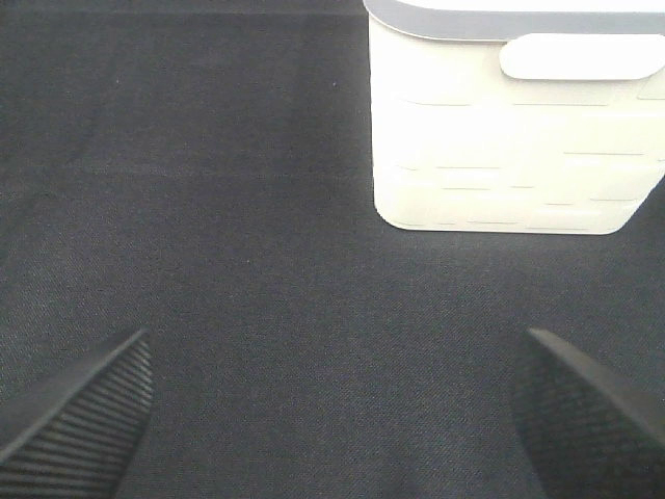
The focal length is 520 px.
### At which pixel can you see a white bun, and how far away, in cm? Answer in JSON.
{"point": null, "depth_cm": null}

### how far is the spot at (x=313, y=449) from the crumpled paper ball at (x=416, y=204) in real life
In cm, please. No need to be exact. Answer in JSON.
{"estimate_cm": null}

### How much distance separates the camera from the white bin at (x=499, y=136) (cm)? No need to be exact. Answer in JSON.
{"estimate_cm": 27}

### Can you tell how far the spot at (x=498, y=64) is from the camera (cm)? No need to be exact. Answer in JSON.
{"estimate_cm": 23}

